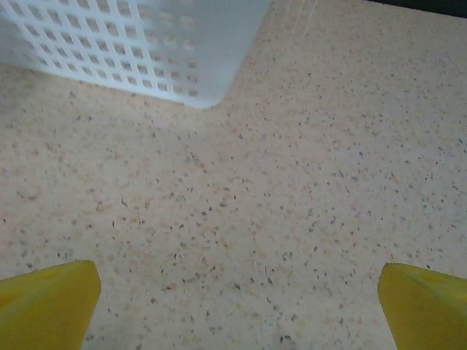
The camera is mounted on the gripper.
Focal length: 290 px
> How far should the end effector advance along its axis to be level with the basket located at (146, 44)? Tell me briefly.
Close to 10 cm.
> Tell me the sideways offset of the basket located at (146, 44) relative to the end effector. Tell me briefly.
For the basket located at (146, 44): 5 cm left.
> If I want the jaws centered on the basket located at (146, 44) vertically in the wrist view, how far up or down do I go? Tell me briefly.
A correction of 7 cm up.
